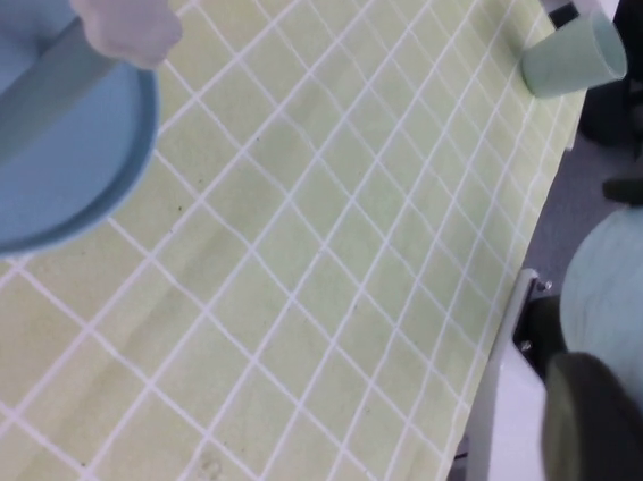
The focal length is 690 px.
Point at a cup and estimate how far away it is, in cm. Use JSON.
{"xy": [582, 57], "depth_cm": 70.8}
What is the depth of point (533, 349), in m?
0.586
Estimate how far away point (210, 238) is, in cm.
38.3
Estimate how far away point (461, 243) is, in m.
0.574
